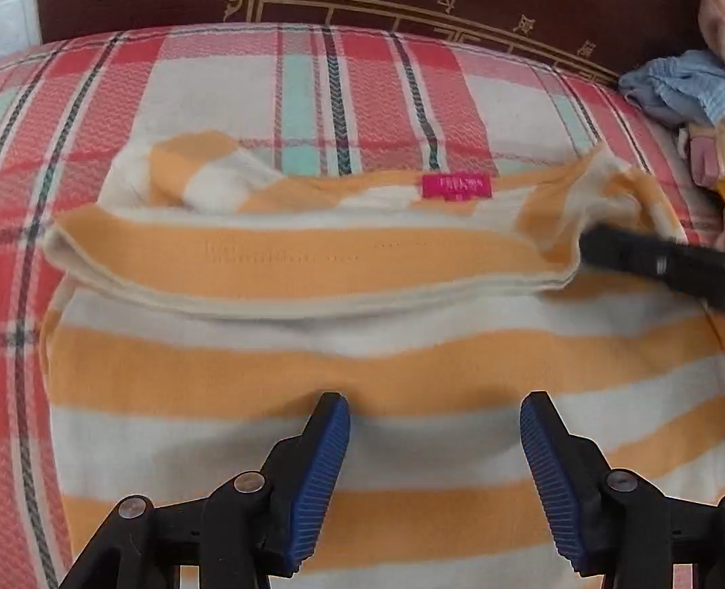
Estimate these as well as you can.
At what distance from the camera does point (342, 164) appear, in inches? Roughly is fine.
Estimated at 8 in.
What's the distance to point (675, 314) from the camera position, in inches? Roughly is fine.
That's 7 in.
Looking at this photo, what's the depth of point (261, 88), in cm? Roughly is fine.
The depth is 21 cm.
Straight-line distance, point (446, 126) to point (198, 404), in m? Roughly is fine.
Best guess: 0.20 m.
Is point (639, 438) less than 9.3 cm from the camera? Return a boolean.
False
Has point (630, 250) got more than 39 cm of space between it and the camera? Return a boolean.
False
